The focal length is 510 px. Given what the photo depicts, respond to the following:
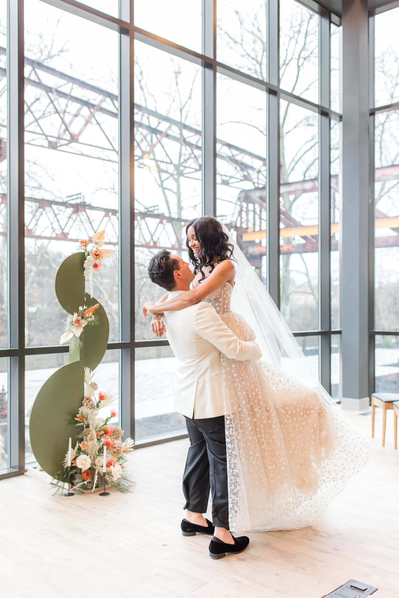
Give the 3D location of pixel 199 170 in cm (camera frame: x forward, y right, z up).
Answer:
(516, 0, 130)

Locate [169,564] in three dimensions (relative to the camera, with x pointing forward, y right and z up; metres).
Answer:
(2.34, -0.14, -1.22)

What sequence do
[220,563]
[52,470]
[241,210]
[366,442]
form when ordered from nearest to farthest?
[220,563] < [366,442] < [52,470] < [241,210]

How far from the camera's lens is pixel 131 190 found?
4.45 m

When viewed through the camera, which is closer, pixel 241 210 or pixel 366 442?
pixel 366 442

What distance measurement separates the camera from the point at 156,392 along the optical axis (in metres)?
4.74

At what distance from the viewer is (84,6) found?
13.6ft

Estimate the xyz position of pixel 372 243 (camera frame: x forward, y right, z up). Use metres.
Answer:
(6.52, 2.22, 0.71)

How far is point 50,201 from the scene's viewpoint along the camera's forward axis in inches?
159

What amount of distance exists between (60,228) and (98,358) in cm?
114

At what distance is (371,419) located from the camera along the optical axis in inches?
208

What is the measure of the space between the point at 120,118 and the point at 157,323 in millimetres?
2577

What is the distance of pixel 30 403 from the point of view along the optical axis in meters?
3.87

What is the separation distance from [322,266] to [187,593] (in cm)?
503

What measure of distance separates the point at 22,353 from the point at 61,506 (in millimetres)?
1148

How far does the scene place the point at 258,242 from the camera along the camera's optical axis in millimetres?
5812

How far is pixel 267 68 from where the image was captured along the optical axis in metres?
5.91

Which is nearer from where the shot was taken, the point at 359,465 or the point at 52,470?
the point at 359,465

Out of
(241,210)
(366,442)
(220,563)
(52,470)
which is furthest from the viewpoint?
(241,210)

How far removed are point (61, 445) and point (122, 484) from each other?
484 millimetres

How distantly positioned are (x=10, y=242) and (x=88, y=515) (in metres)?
2.01

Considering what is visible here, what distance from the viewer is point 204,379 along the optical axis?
8.16 feet

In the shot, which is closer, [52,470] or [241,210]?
[52,470]
